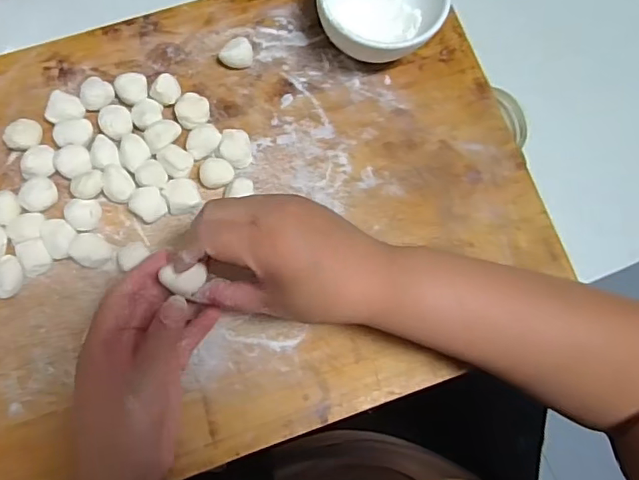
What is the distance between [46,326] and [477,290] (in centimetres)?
29.4

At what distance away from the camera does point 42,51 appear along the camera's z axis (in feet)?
1.330

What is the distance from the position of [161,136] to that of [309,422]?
9.23 inches

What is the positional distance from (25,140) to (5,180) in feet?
0.118

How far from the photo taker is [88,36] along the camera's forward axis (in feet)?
1.360

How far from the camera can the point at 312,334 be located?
390 mm

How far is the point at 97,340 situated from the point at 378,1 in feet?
1.142

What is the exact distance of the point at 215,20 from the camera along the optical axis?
1.415 feet

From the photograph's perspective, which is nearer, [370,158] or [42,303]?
[42,303]

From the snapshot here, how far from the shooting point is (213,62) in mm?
425

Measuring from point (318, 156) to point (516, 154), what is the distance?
160 mm

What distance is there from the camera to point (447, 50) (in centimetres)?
45.7

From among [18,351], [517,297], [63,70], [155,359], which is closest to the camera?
[155,359]

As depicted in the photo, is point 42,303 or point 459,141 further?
point 459,141

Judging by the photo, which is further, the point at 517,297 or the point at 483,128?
the point at 483,128

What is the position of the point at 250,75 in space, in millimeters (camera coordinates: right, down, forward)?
(-57, -134, 425)

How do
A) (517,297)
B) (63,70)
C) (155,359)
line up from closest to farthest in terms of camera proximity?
(155,359) → (517,297) → (63,70)

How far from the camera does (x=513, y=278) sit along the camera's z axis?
32.8 cm

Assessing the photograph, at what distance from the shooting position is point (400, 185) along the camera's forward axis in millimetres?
426

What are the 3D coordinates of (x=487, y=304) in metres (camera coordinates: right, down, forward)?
(0.095, 0.037, 0.313)

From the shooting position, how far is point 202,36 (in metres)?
0.427

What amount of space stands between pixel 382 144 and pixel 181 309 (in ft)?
0.733

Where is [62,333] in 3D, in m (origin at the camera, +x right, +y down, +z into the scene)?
(-0.185, 0.068, 0.361)
